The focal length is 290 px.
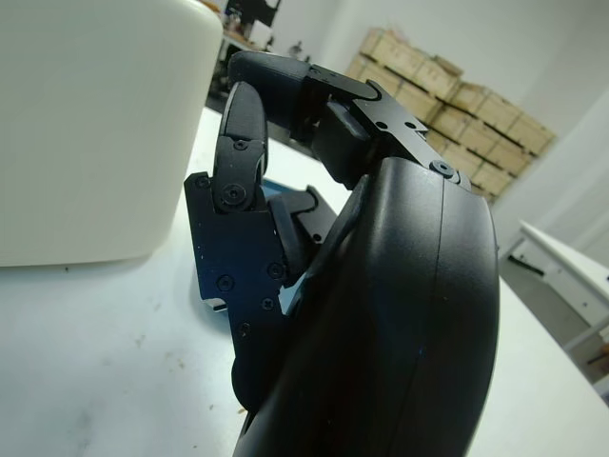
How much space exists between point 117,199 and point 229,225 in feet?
0.44

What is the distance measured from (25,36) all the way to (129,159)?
0.07 meters

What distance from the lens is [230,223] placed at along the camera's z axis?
8.0 centimetres

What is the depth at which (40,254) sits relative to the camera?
172 millimetres

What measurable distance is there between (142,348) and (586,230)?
400.9 centimetres

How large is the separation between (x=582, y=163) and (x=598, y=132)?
29.2 cm

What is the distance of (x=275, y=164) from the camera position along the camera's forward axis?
451 millimetres

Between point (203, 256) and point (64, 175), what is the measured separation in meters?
0.13

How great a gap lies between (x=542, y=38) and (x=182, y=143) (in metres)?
3.94

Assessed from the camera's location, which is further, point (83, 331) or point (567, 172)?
point (567, 172)

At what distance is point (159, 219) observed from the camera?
207mm

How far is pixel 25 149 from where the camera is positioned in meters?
0.14

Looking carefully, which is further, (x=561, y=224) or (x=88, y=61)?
(x=561, y=224)

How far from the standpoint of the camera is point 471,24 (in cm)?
261.6

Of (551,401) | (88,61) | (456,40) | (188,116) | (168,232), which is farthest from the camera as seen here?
(456,40)

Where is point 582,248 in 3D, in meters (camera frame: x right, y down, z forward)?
(2.892, 0.233, 2.834)

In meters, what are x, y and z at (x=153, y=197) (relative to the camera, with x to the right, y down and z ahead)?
(-0.095, -0.018, 0.191)

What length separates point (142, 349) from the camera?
16.8 centimetres

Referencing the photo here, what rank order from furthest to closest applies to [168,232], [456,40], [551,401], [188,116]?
[456,40]
[551,401]
[168,232]
[188,116]

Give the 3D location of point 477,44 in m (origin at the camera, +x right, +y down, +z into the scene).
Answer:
(1.720, -1.718, 2.697)

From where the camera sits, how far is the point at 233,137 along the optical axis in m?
0.09

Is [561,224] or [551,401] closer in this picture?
[551,401]

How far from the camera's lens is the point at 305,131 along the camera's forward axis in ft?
0.37
